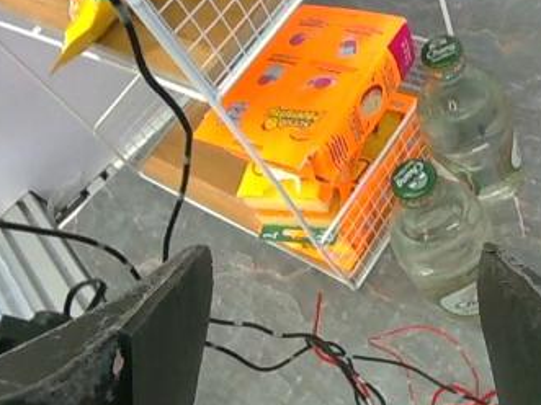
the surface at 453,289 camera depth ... 40 cm.
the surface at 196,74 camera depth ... 33 cm.
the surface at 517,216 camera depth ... 49 cm.
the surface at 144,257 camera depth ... 64 cm.
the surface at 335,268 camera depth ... 49 cm.
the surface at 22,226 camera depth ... 75 cm.
